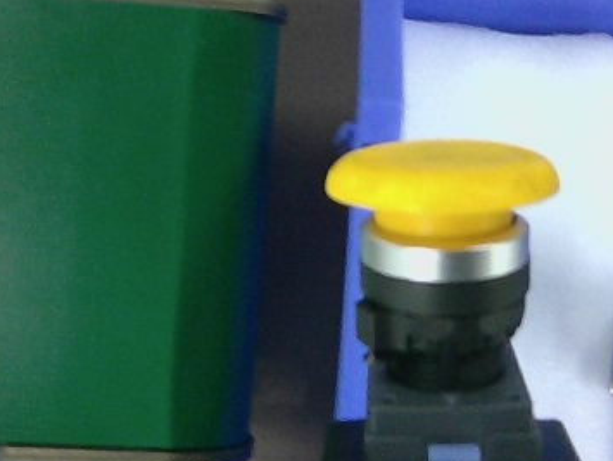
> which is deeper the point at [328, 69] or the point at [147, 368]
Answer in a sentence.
In this photo, of the point at [328, 69] and the point at [147, 368], the more distant one is the point at [328, 69].
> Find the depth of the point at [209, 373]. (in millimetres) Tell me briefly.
The depth at the point at [209, 373] is 278 mm.
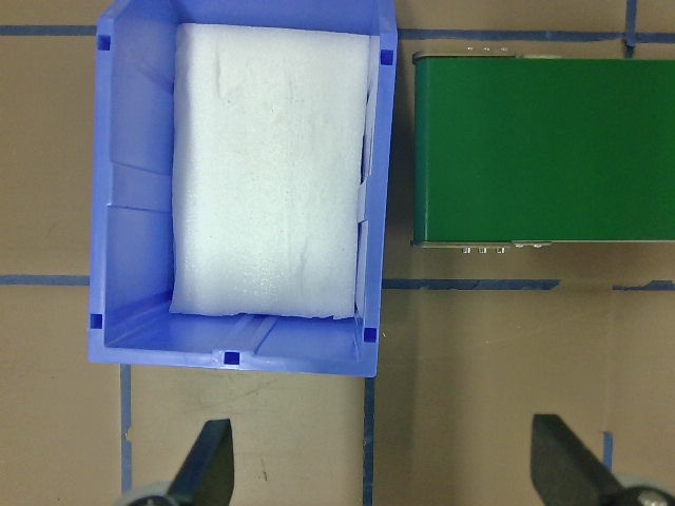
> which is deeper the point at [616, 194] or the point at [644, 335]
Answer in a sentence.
In this photo, of the point at [616, 194] and the point at [644, 335], the more distant one is the point at [644, 335].
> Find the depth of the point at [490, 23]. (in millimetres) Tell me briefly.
The depth at the point at [490, 23] is 462 mm.
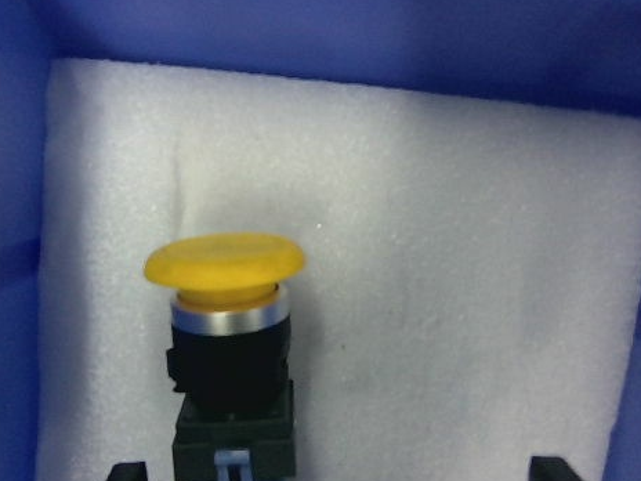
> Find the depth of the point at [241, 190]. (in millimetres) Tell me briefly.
The depth at the point at [241, 190] is 179 mm.
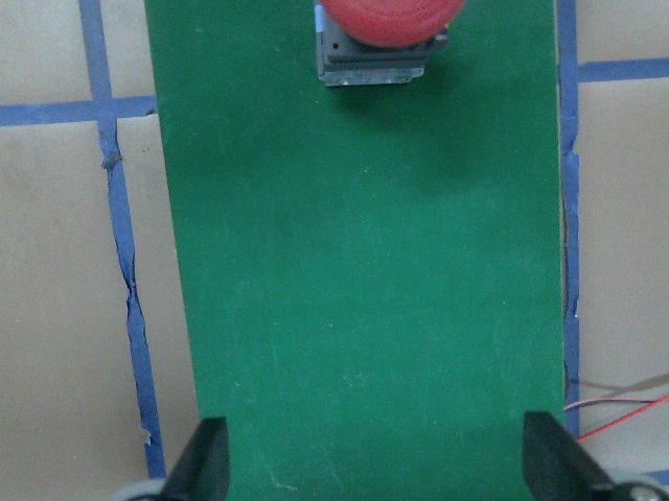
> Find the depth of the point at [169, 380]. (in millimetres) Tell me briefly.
The depth at the point at [169, 380] is 268 mm.
